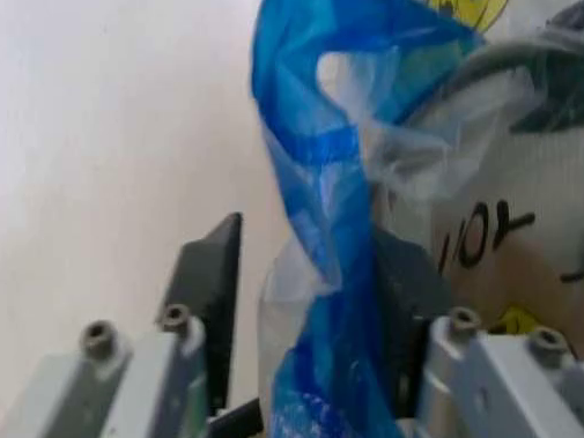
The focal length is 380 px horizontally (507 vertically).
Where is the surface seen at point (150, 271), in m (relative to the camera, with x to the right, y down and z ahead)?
(-0.176, 0.049, 0.459)

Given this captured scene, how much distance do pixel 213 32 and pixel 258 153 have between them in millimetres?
108

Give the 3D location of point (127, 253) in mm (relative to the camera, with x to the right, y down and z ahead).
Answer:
(-200, 32, 445)

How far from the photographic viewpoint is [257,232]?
474 mm

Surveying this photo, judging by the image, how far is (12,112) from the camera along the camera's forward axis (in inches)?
14.47

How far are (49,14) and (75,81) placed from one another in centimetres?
4.9

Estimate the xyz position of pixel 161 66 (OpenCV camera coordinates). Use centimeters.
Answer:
(-13.6, -11.9, 38.8)

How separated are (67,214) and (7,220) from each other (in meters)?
0.065

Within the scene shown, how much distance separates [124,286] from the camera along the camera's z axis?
45.7 cm

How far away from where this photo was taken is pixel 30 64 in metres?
0.359

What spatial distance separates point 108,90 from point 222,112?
0.393 feet

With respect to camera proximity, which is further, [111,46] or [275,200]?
[275,200]

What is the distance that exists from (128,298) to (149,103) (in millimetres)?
191

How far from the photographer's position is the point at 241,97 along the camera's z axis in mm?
415

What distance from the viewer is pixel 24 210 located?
401 millimetres

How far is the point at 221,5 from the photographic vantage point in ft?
1.253

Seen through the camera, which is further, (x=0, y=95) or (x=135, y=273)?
(x=135, y=273)

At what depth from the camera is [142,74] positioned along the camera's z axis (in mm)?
386

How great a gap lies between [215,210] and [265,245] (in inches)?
2.88

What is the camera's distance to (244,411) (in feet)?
1.863
